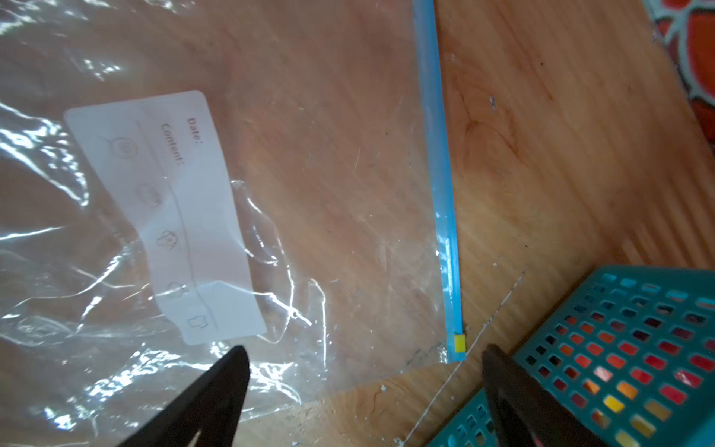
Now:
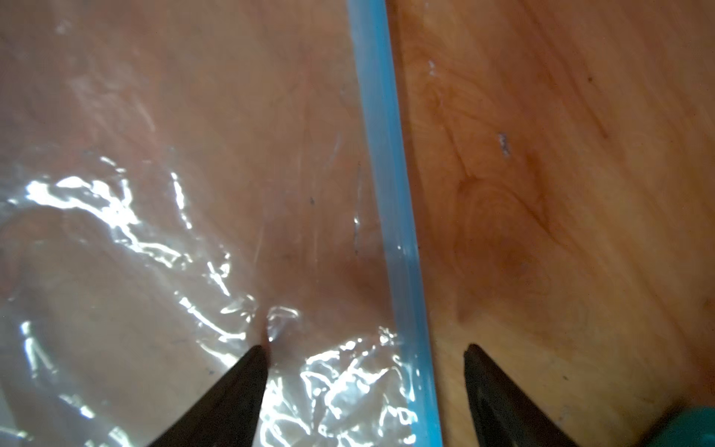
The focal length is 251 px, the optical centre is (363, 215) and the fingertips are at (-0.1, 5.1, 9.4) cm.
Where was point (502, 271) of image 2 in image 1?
[490, 179]
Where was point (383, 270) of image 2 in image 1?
[425, 175]
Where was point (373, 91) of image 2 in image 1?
[422, 70]
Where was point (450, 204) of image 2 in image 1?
[461, 137]
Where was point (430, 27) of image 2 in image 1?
[452, 33]
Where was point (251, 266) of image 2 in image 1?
[353, 170]
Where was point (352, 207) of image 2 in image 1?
[408, 138]
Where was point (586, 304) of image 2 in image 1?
[539, 201]
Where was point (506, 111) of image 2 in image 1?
[494, 83]
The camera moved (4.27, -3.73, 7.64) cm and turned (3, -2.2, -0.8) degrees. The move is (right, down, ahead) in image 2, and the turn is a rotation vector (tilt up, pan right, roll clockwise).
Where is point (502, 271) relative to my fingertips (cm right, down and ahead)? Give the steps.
Match in image 1: (490, 179)
Lens distortion: small, but non-square pixels can throw off triangulation
Estimated depth ≈ 11.0 cm
Right of the camera ≈ 6.1 cm
Down from the camera ≈ 2.3 cm
Offset = (right, down, depth) - fingertips = (6.1, 2.3, 11.0) - (-0.1, 5.1, 9.4) = (6.2, -2.8, 1.6) cm
Would the fingertips close on that exact spot? no
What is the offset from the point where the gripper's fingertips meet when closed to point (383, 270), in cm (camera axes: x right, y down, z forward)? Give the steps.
Match in image 1: (425, 175)
Lens distortion: small, but non-square pixels can throw off triangulation
Estimated depth ≈ 10.2 cm
Right of the camera = (x - centre x) × depth / focal length = (383 - 363) × 10.2 / 251 = 0.8 cm
Down from the camera = (y - centre y) × depth / focal length = (270 - 215) × 10.2 / 251 = 2.2 cm
Offset = (right, down, depth) - fingertips = (0.8, 2.2, 10.2) - (-0.1, 5.1, 9.4) = (0.9, -2.9, 0.8) cm
Would the fingertips close on that exact spot? no
